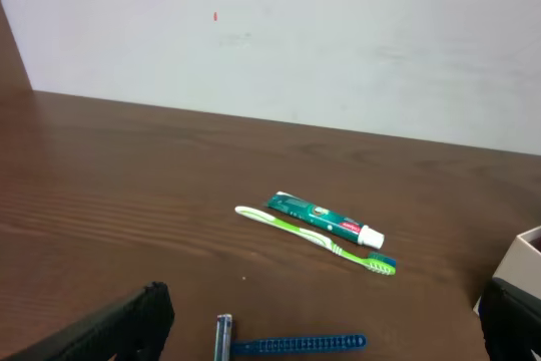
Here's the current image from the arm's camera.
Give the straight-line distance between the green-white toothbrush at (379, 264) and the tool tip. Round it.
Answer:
About 0.24 m.
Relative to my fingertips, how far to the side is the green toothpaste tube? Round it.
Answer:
Estimate: 0.03 m right.
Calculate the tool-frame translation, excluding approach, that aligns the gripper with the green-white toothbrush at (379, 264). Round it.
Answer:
Move the gripper 0.06 m right and 0.14 m down.
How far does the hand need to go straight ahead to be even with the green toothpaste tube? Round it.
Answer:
The green toothpaste tube is 0.22 m ahead.
